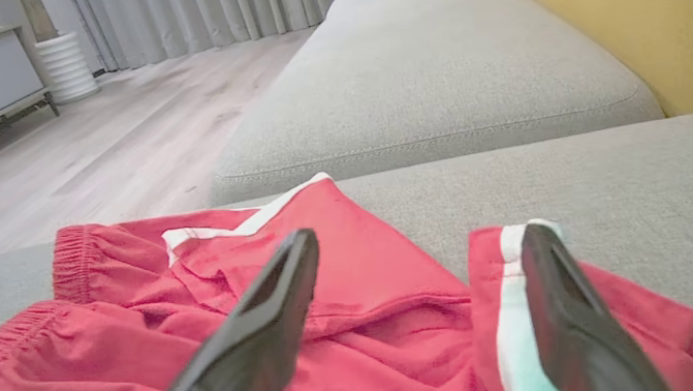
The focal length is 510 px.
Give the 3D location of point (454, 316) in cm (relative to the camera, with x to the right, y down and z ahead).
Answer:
(5.0, 5.5, 22.8)

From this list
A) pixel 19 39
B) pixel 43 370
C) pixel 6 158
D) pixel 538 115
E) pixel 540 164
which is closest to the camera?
pixel 43 370

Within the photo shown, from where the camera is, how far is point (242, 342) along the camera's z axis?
0.08 meters

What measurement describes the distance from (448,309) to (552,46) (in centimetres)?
56.9

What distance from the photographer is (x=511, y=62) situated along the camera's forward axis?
635mm

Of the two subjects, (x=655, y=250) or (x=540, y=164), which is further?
(x=540, y=164)

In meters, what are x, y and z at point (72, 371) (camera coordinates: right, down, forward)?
(-0.112, 0.073, 0.223)

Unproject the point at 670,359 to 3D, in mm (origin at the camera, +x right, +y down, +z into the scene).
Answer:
(112, 57, 162)

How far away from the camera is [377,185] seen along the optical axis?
0.40 metres

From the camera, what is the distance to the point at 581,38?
2.290ft

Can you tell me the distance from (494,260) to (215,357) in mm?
109

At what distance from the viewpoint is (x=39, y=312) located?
0.25 metres

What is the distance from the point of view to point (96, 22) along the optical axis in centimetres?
370.4

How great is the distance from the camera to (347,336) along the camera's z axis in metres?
0.23

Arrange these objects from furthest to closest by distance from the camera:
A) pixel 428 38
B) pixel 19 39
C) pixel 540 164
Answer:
pixel 19 39
pixel 428 38
pixel 540 164

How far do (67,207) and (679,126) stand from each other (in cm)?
167.2

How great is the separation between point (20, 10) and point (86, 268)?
137.17 inches

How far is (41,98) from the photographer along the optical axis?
306.8cm

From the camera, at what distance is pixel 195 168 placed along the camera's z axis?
1.67 meters

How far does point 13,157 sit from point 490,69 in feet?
7.75

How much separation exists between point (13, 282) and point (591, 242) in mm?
408

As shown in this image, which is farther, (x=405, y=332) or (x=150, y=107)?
(x=150, y=107)
